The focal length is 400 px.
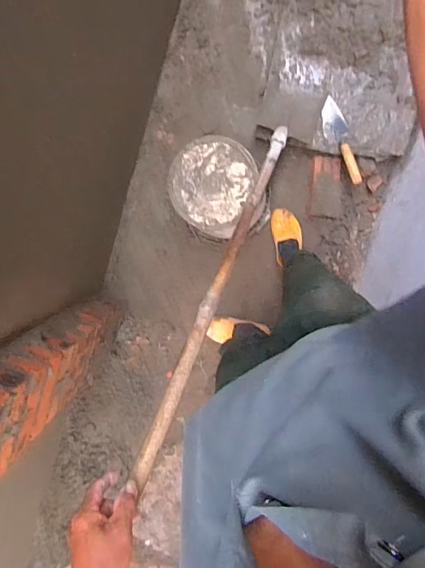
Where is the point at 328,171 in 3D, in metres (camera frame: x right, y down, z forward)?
(0.399, -0.387, 1.379)

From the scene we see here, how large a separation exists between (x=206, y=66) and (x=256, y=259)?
69.4 centimetres

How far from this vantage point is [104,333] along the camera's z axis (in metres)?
1.302

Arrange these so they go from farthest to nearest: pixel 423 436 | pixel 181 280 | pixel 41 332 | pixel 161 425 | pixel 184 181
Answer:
pixel 181 280
pixel 184 181
pixel 41 332
pixel 161 425
pixel 423 436

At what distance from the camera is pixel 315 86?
1.313 m

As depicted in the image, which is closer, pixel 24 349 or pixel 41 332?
pixel 24 349

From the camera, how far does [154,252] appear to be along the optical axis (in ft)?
4.930

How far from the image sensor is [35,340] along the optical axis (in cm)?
94.7

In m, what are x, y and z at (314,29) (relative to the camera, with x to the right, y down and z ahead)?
(0.327, -0.817, 1.288)

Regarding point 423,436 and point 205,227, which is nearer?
point 423,436

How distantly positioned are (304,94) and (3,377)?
47.30 inches

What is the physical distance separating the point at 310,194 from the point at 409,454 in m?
1.283

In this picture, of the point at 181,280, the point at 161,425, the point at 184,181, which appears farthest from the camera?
the point at 181,280

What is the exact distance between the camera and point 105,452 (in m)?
1.624

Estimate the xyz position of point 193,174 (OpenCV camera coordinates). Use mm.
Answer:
(-52, -306, 1118)

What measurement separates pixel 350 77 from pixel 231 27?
0.443m

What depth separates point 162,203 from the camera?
1.461m

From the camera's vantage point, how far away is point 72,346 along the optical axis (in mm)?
1001

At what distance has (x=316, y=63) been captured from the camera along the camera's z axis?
1304 millimetres

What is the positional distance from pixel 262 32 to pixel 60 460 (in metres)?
1.790

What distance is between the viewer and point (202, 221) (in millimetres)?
1130

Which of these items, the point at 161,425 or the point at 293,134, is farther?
the point at 293,134

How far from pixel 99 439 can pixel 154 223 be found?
89.3 centimetres
